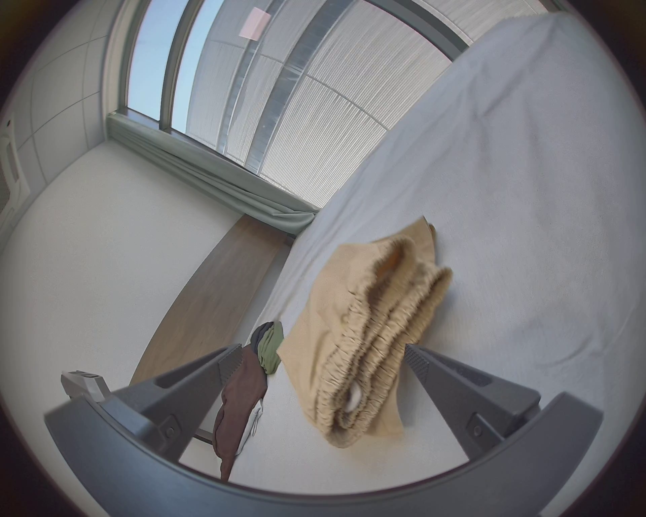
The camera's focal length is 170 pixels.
Input: What's the distance to the spot at pixel (460, 262) from the camera position?
Output: 5.1 in
Input: What's the distance to the spot at pixel (172, 286) from the camera position?
Output: 32.9 in
Input: What's the distance to the spot at pixel (232, 301) from the camera position?
Output: 37.7 in
